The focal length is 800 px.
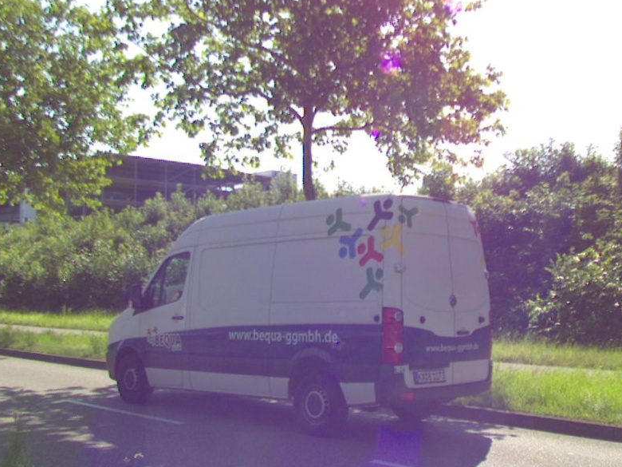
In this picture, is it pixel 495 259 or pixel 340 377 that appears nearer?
pixel 495 259

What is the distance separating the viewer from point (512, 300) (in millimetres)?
7940

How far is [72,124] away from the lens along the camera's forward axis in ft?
86.6

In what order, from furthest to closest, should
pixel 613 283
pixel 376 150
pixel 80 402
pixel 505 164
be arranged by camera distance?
pixel 505 164 > pixel 613 283 > pixel 376 150 > pixel 80 402

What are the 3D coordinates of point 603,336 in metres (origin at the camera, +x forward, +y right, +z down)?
(21.09, 7.88, 2.71)

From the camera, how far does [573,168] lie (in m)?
30.0

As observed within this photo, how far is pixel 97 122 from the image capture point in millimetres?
26096

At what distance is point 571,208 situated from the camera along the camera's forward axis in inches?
1039

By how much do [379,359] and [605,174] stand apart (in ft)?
79.5

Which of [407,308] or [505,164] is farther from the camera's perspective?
[505,164]

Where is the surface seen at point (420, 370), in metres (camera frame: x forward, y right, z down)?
(7.73, 1.08, 1.31)

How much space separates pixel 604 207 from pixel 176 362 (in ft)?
70.6

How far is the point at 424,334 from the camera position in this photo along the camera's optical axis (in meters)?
7.69

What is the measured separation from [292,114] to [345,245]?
9.86 meters

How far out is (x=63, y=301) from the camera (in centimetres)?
4284

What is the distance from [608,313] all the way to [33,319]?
26608mm

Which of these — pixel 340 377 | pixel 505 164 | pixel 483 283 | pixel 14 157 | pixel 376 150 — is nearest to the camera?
pixel 483 283

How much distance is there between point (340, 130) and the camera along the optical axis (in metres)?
16.1

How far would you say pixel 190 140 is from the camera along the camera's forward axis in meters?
18.3

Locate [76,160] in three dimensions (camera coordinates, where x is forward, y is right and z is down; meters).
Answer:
(26.95, -7.77, -2.33)

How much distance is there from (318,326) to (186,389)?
2.66 m

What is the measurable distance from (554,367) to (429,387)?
1789 millimetres

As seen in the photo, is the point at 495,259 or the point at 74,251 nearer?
the point at 495,259
